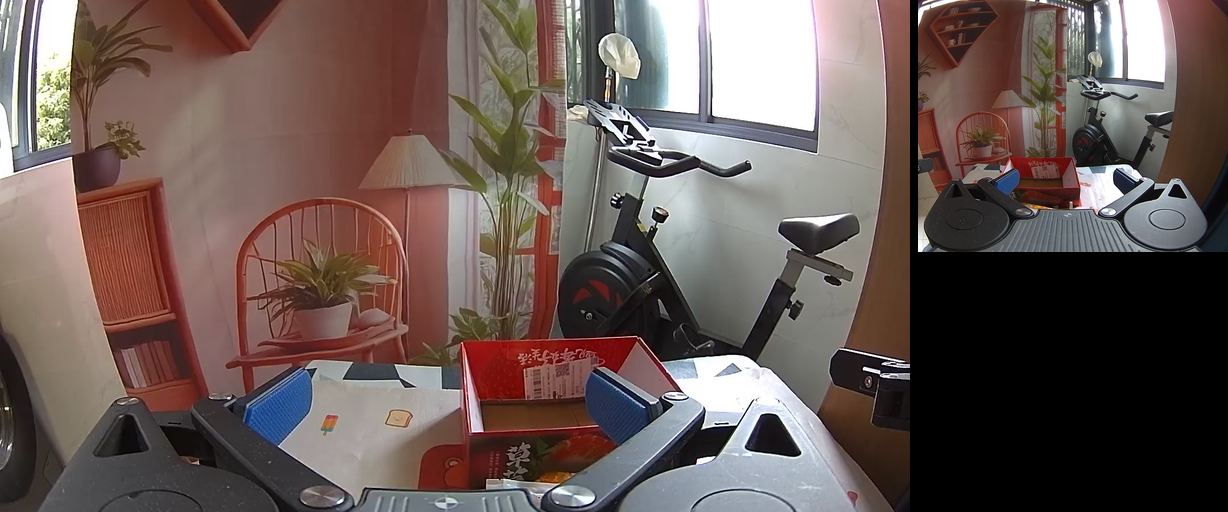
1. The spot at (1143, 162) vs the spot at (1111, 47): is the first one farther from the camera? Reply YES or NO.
NO
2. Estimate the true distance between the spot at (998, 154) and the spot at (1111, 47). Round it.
1.8 meters
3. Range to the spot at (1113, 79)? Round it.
1.6 meters
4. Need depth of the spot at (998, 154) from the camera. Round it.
1.0 meters
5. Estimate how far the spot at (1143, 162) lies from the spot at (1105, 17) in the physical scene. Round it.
1.9 meters
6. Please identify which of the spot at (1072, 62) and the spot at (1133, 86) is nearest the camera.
the spot at (1133, 86)
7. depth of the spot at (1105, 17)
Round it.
1.5 meters
